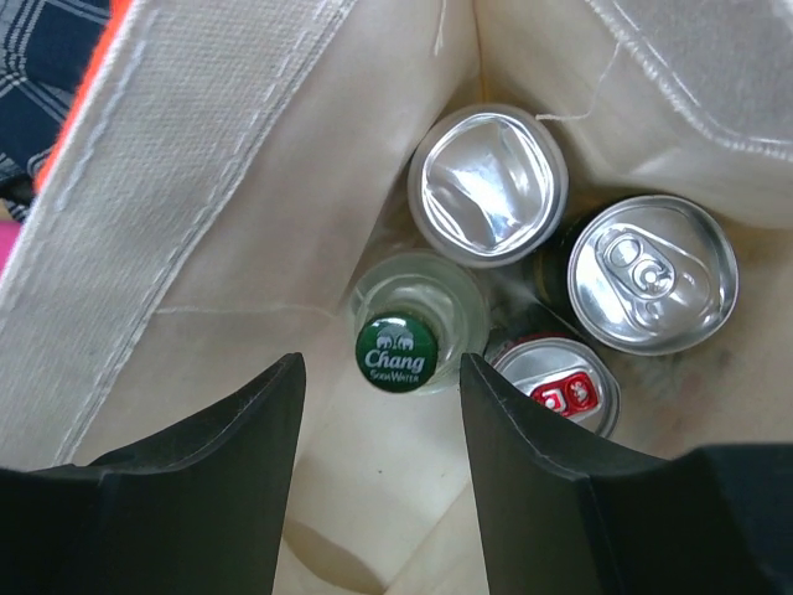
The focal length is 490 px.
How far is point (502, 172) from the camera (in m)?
0.161
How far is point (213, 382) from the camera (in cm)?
13.7
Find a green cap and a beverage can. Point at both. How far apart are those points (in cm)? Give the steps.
Green cap: at (394, 346), depth ≈ 15.3 cm
Beverage can: at (488, 170), depth ≈ 16.2 cm
Offset across the image ≈ 6.6 cm
Depth offset = 16.2 - 15.3 = 0.9 cm
Straight-line distance = √(offset across the image² + depth offset²) = √(6.6² + 0.9²) = 6.7 cm
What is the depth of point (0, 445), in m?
0.098
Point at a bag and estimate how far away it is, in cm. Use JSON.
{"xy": [240, 139], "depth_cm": 8.9}
